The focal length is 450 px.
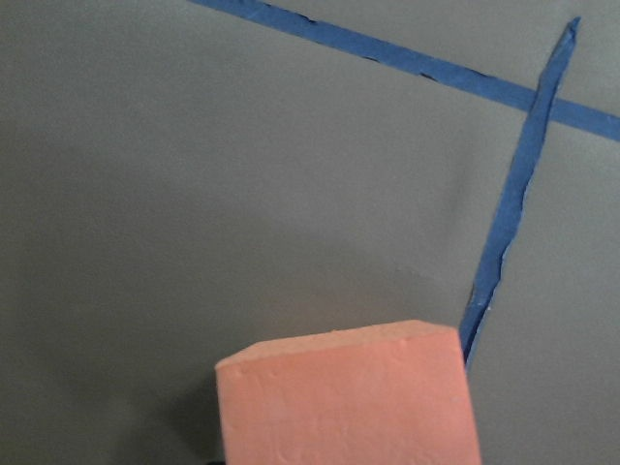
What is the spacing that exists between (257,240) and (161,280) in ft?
0.132

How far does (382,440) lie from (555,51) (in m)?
0.168

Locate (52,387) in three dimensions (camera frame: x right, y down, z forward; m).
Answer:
(-0.098, 0.058, 0.170)

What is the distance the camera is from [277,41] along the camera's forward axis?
0.188 m

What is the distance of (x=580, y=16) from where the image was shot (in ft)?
0.607

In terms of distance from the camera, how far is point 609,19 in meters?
0.185

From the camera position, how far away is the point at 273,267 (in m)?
0.174

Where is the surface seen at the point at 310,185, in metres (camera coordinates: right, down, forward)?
(0.000, -0.020, 0.179)

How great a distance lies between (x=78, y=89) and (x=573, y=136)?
0.665 feet

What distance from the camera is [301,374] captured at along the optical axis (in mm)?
109

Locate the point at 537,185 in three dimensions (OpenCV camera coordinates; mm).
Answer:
(88, -19, 176)

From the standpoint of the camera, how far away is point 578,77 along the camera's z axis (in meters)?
0.182

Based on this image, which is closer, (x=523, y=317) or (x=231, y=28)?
(x=523, y=317)

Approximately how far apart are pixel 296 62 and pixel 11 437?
183 mm

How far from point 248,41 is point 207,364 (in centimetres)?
13.2

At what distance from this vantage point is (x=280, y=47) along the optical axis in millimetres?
188

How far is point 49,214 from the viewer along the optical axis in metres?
0.180

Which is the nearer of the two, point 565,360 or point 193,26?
point 565,360

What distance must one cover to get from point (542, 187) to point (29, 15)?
227 mm

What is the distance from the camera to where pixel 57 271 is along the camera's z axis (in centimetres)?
17.7
